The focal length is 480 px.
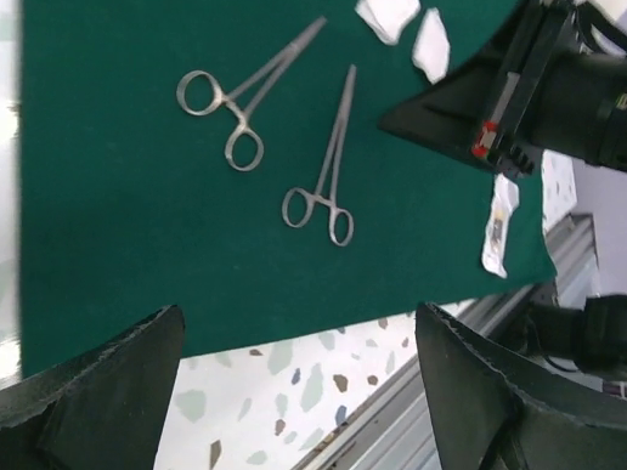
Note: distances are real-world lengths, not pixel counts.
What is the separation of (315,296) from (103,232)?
0.16 metres

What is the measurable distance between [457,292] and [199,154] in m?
0.31

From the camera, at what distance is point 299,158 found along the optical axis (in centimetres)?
33.8

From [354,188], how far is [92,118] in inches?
7.81

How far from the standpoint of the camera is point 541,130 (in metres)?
0.27

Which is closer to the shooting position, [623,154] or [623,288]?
[623,154]

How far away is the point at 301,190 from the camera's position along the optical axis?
338mm

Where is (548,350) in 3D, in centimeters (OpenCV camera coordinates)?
(27.6, 13.6, 54.7)

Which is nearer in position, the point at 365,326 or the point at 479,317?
the point at 365,326

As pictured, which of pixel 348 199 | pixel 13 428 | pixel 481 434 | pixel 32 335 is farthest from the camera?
pixel 348 199

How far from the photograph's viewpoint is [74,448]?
8.2 centimetres

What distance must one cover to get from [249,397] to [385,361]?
5.58 inches

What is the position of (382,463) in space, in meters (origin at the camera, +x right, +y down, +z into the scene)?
(0.059, 0.196, 0.404)

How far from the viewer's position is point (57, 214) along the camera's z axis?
233 millimetres

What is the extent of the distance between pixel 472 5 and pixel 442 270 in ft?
0.94

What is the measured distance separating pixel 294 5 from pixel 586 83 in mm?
199

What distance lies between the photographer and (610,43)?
27.6cm

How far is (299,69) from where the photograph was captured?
33.7 centimetres

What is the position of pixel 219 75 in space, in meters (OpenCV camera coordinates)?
(-0.058, -0.099, 0.293)

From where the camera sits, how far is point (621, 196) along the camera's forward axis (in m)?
0.71

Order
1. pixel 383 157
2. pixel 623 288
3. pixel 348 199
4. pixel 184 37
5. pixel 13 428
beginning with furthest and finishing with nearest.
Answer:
pixel 623 288, pixel 383 157, pixel 348 199, pixel 184 37, pixel 13 428

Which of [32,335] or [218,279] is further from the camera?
[218,279]

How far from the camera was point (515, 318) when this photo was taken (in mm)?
562
